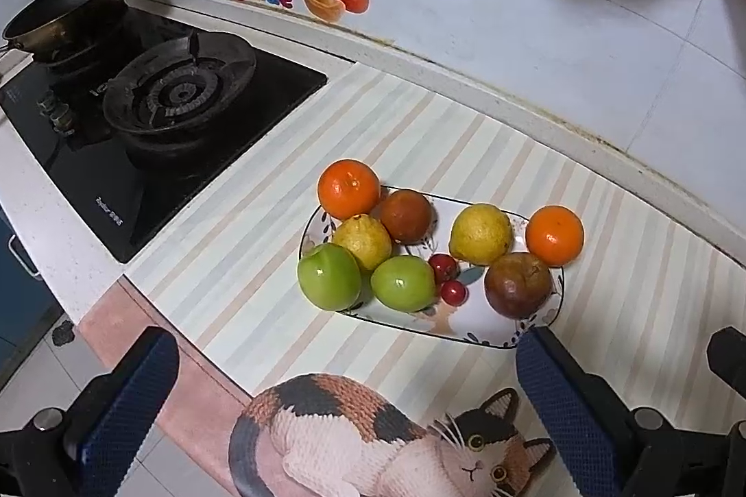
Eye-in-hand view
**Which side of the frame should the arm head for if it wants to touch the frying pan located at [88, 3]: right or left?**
left

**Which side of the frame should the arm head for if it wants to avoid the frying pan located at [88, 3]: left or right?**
right

